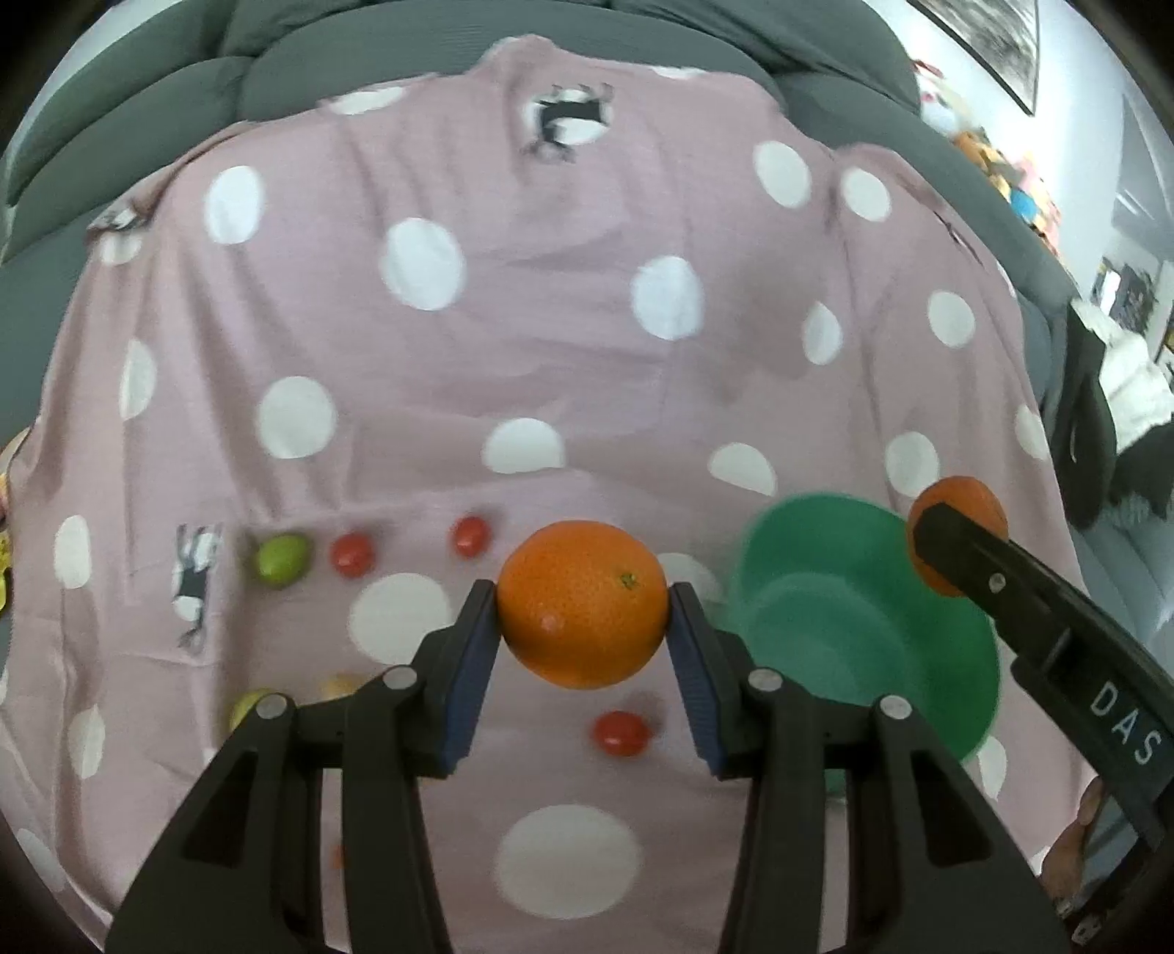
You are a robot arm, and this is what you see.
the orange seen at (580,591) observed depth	0.099 m
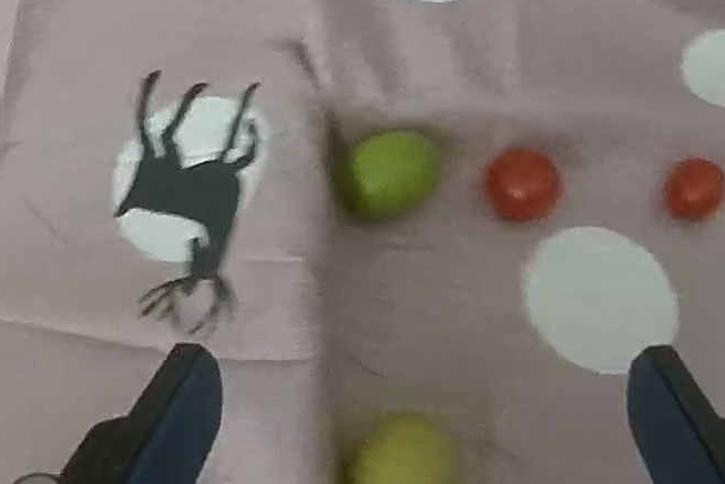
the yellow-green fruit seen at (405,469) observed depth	0.180 m
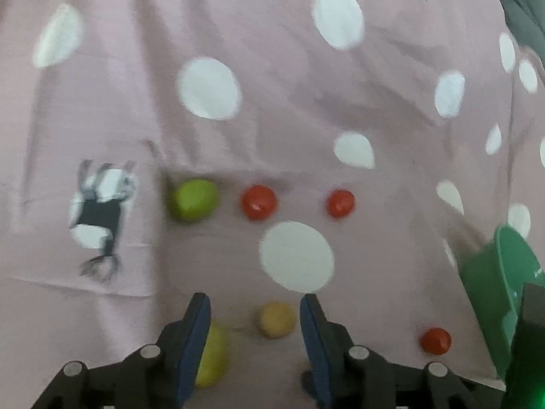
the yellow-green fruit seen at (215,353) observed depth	0.145 m
